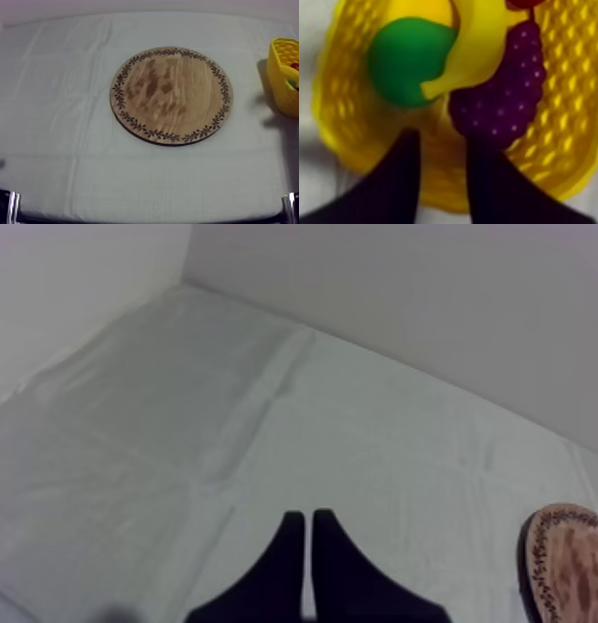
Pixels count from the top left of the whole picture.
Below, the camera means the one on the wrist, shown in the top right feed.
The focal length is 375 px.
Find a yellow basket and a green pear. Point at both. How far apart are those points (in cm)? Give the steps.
Yellow basket: at (587, 66), depth ≈ 25.8 cm
Green pear: at (403, 61), depth ≈ 23.9 cm
Offset across the image ≈ 12.9 cm
Depth offset = 25.8 - 23.9 = 1.9 cm
Distance = sqrt(offset across the image^2 + depth offset^2) = sqrt(12.9^2 + 1.9^2) = 13.0 cm
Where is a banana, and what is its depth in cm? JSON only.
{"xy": [471, 9], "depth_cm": 25.5}
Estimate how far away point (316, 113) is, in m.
0.174
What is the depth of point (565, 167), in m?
0.231
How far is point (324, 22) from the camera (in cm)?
28.4
